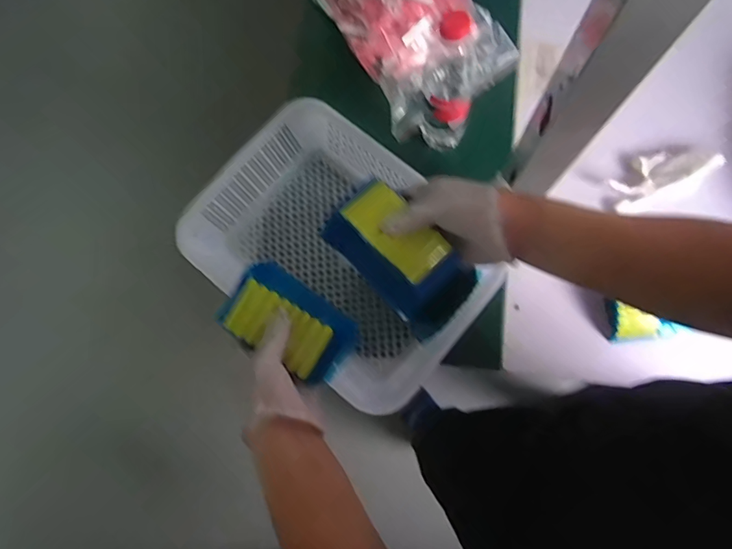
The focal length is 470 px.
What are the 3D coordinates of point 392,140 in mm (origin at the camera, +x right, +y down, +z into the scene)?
(40, -203, 695)

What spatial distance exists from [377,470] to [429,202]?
105.2cm

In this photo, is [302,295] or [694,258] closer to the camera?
[694,258]

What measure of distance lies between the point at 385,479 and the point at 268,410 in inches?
40.01

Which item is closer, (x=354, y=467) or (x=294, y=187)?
(x=294, y=187)

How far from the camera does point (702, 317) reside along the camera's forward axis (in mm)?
357

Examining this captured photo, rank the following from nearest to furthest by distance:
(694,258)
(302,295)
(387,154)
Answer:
(694,258), (302,295), (387,154)

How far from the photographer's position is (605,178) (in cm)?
65.5

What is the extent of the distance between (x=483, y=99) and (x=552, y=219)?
1.303ft

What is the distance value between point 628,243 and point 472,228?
0.121 m

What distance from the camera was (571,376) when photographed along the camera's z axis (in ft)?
2.057

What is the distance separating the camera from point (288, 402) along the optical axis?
1.246 feet

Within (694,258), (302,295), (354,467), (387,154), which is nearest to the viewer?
(694,258)

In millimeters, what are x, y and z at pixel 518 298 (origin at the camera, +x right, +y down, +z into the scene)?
(208, 31, 626)

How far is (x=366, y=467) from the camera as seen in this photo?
127.3cm

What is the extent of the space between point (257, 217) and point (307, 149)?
4.76 inches

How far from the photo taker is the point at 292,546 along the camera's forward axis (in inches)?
14.80

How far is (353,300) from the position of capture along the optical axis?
1.685 ft

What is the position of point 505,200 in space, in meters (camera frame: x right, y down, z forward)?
(0.112, -0.060, 0.369)

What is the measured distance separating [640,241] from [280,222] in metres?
0.471

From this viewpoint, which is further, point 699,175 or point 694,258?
point 699,175

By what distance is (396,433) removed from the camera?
4.270 ft

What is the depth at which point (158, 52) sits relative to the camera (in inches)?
64.52
